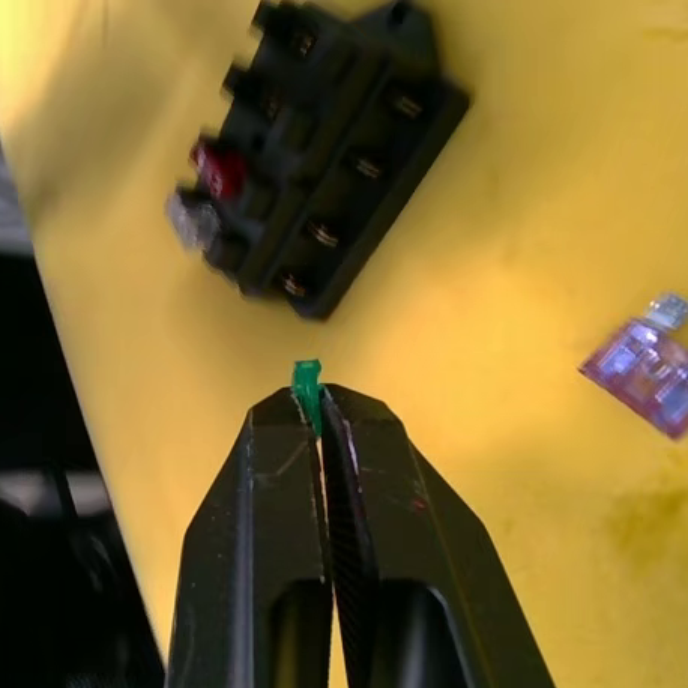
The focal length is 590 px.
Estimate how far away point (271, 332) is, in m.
0.172
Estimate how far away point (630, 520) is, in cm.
10.3
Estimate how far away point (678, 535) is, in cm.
9.8
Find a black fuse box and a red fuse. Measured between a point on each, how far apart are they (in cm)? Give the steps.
Black fuse box: at (343, 113), depth: about 12.8 cm
Red fuse: at (220, 168), depth: about 14.0 cm
Difference in the image plane: about 2.9 cm
Depth difference = 14.0 - 12.8 = 1.2 cm
Total distance = sqrt(difference in the image plane^2 + depth difference^2) = sqrt(2.9^2 + 1.2^2) = 3.1 cm
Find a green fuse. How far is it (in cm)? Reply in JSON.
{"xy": [307, 389], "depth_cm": 9.6}
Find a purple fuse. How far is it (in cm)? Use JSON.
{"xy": [667, 382], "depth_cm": 9.7}
